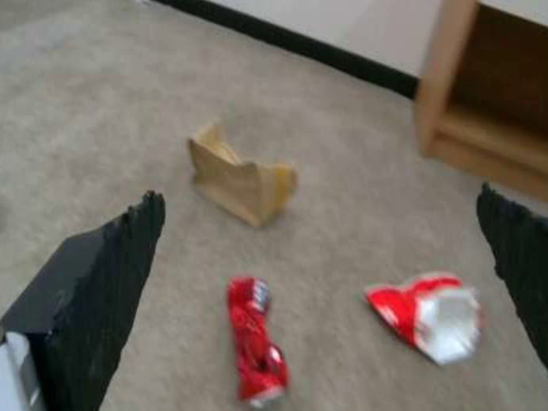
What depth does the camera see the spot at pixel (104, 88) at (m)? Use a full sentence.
The camera sees the spot at pixel (104, 88) at a depth of 0.84 m.
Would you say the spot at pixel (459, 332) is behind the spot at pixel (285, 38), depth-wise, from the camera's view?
No
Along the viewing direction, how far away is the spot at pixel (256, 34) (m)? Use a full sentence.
The image puts the spot at pixel (256, 34) at a depth of 1.26 m.
